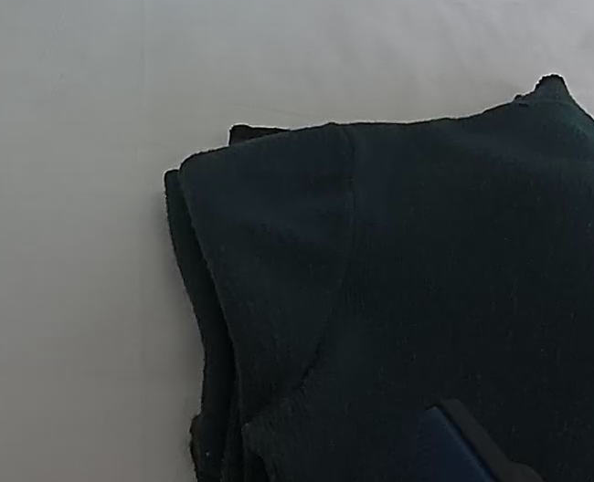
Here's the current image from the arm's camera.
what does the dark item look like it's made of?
It looks like a soft, slightly fuzzy fabric.
What's the camera's distance to the dark green knitted garment seen at (449, 356), in centimeters?
about 19.0cm
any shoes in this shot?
No, there aren't any shoes in view.
nearer the camera? the point at (434, 286) or the white bed sheet seen at (1, 155)
the point at (434, 286)
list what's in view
dark garment, pale surface, part of a dark blue gripper
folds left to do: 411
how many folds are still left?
There are 411 folds left to do.
